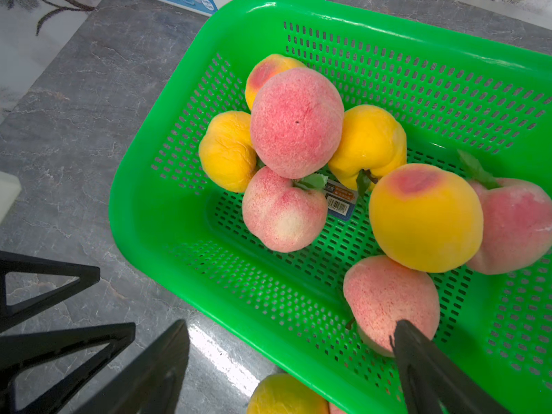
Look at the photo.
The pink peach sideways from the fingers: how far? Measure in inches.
2.9 inches to the right.
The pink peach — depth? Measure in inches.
6.7 inches.
